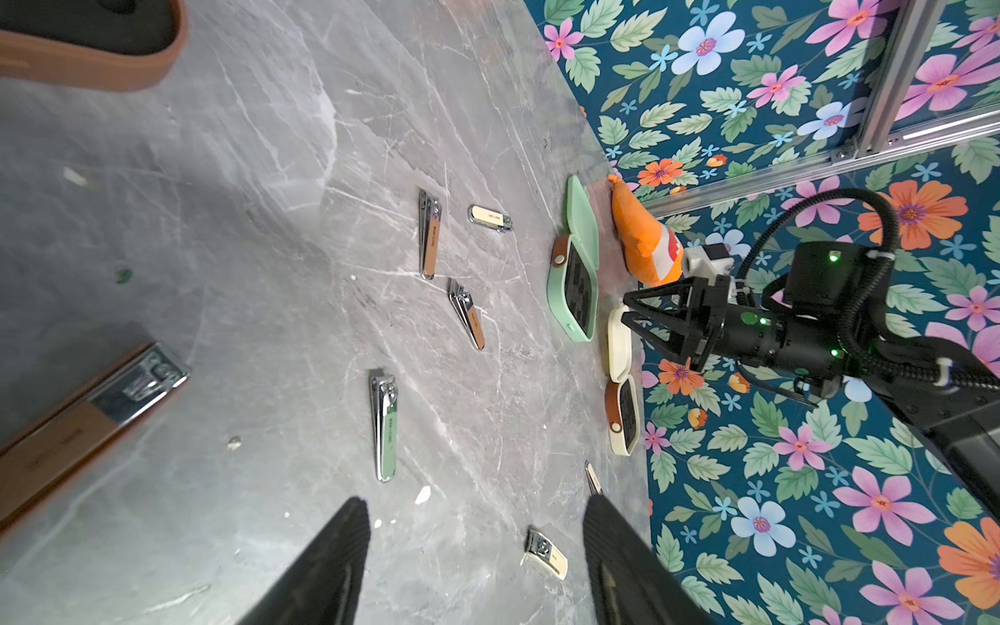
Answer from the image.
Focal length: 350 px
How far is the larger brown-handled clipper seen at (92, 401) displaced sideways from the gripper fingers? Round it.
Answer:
Left: 12 cm.
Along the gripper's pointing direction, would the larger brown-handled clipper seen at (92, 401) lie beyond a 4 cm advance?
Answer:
No.
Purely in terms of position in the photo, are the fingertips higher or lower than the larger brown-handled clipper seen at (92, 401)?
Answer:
Lower.
